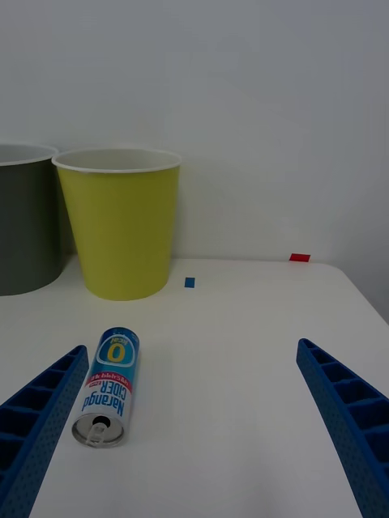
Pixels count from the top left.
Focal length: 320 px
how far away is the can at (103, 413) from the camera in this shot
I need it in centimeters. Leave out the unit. 30.3
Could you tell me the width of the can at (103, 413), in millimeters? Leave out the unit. 49
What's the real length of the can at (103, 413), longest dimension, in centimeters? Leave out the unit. 13.5
